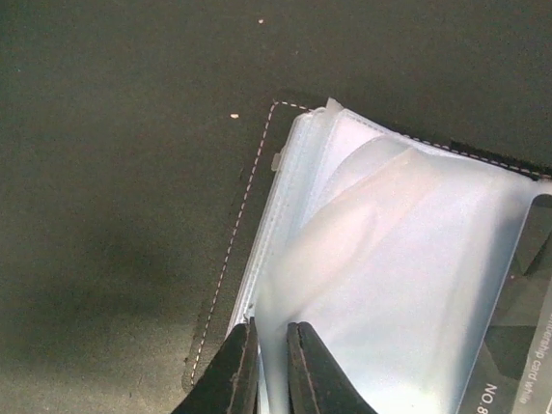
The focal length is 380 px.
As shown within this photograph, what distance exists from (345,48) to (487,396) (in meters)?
0.105

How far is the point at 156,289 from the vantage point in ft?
0.410

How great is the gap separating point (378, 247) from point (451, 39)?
6.7 centimetres

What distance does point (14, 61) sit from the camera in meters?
0.132

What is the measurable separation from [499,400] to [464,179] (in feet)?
0.187

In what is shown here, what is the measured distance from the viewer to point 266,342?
0.356ft

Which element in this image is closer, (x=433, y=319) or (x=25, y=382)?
(x=433, y=319)

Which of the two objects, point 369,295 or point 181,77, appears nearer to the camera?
point 369,295

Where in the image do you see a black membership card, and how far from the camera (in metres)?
[538, 366], 0.094 metres

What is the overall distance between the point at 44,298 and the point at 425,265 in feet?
0.413

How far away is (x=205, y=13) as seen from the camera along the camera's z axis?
0.407 ft

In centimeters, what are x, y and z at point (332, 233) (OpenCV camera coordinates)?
(1.5, 0.7, 10.5)

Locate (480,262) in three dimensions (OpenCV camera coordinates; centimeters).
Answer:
(5.3, 1.4, 9.8)

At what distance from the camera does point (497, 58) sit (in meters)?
0.114

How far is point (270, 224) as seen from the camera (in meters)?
0.111

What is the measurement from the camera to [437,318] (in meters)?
0.101

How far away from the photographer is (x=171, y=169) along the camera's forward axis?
125mm
